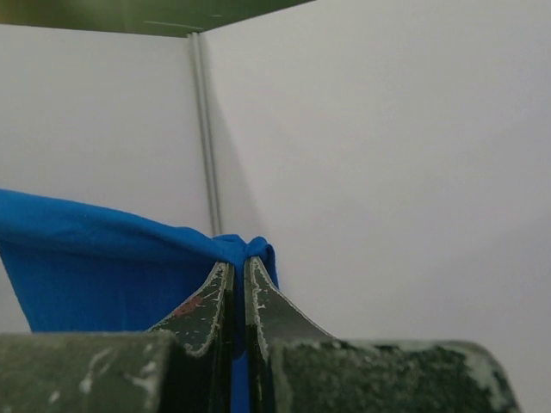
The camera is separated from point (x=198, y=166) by 108 centimetres.
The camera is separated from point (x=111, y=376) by 3 centimetres.
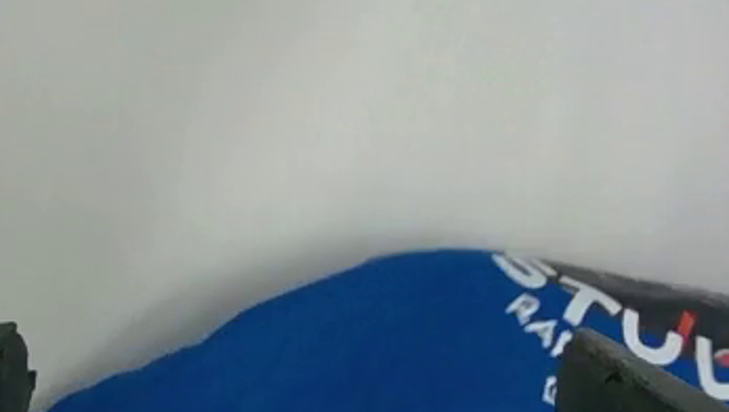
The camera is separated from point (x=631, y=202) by 56 centimetres.
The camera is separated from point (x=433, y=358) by 40 centimetres.
